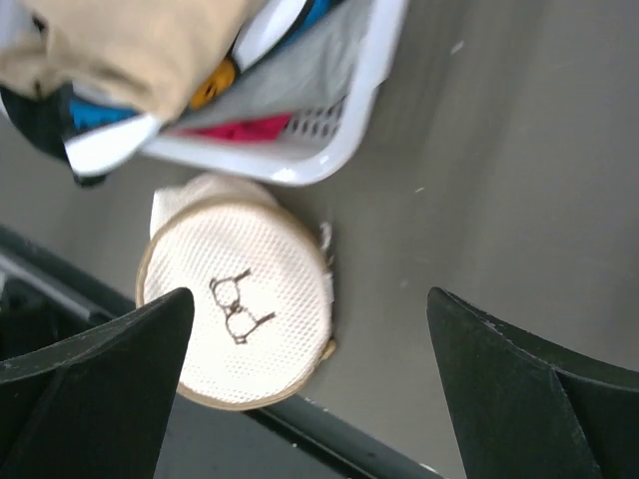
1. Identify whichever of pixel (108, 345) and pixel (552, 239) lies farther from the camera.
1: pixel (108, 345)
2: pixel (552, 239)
2
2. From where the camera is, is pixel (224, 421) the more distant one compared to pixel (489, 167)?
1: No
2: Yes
2
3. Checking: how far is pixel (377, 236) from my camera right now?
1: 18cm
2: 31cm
2
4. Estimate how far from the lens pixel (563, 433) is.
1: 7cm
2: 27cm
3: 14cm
1
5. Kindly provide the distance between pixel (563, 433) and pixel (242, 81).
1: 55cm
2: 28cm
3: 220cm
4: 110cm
2
